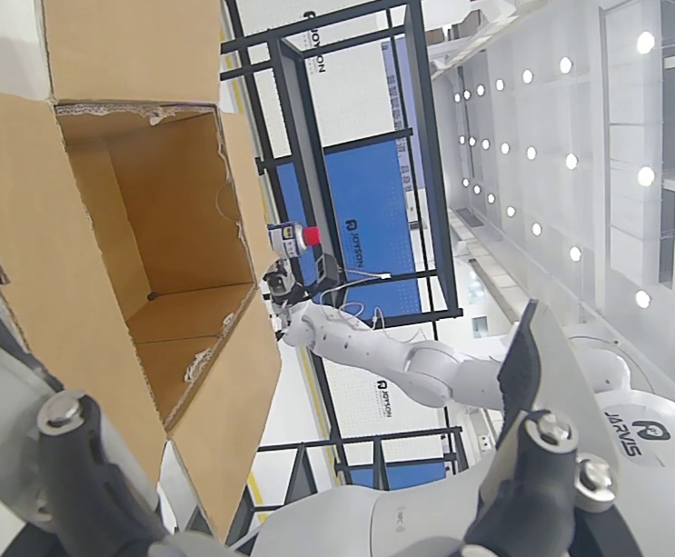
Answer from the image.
Camera distance of the box near <124, 207> (feet)? No need to be exact. Just the number. 2
For the log: distance between the box near <124, 207> and the surface at <439, 7> (feet)? No need to be exact. Just the number. 16
Tell me how far it is between the surface at <507, 275> and the surface at <118, 152>. In feet, please. No need to be exact. Just the number. 21
